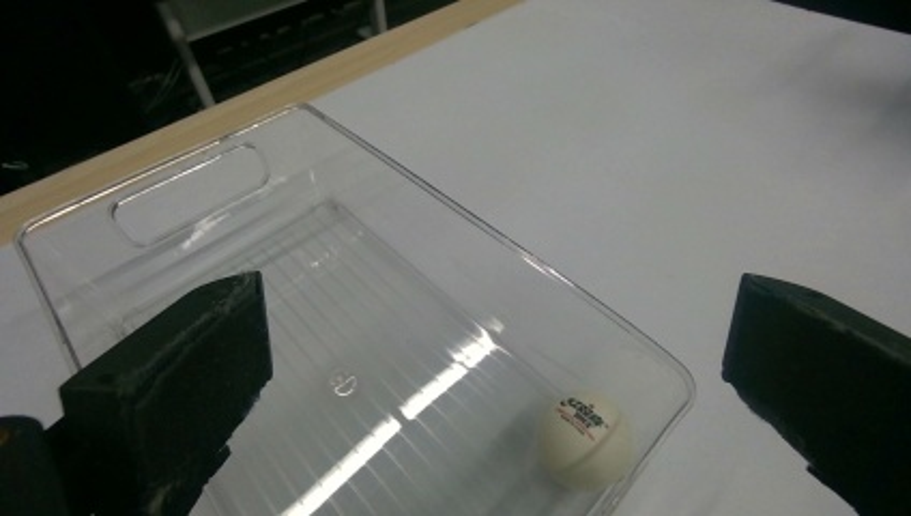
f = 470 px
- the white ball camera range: 18.6 centimetres.
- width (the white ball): 3.7 centimetres.
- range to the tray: 26.7 centimetres.
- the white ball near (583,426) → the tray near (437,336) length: 10.4 centimetres.
